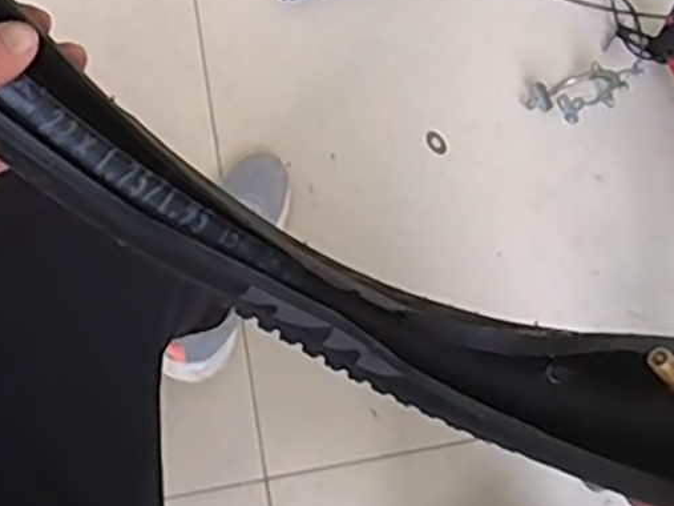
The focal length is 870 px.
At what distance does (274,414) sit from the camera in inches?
38.65

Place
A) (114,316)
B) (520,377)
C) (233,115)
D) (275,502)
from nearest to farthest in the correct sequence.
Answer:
1. (520,377)
2. (114,316)
3. (275,502)
4. (233,115)

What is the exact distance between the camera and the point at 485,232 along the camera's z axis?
1068 mm

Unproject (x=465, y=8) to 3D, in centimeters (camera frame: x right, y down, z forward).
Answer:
(17.3, -32.6, 114.7)

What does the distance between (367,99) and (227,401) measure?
418 mm

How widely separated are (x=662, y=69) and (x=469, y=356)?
87.5 cm

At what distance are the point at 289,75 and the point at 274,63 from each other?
0.025 m

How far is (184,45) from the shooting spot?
1123 mm

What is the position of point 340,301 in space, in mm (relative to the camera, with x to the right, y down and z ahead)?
(2, 20, 362)

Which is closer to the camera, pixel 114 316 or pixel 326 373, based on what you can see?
pixel 114 316

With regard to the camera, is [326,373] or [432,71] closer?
[326,373]

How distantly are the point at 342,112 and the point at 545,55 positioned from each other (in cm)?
27.4

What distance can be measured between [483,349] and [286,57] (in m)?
0.850

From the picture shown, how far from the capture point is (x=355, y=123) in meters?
1.108

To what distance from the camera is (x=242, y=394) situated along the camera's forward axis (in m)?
0.983

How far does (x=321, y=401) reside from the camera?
98.8 cm

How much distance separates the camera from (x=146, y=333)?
1.797 feet

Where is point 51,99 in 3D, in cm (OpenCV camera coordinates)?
(-12.1, -6.5, 36.2)

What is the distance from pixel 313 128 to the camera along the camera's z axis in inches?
43.51

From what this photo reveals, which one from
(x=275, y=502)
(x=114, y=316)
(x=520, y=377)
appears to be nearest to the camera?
(x=520, y=377)

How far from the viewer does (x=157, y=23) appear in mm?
1132

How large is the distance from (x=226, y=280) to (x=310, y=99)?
0.778 meters

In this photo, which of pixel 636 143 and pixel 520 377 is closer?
pixel 520 377
